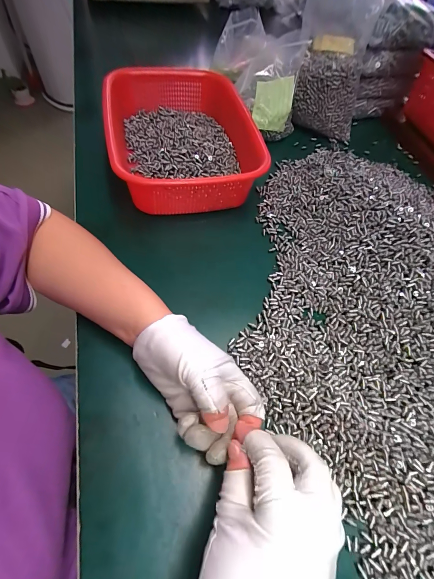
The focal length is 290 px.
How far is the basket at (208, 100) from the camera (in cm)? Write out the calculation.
Opposite edges: (106, 148), (268, 148)
Real size ≈ 24.7 cm
Apparent size = 268 - 106 = 162 px
Depth = focal length * real size / apparent size = 290 * 24.7 / 162 = 44.2 cm
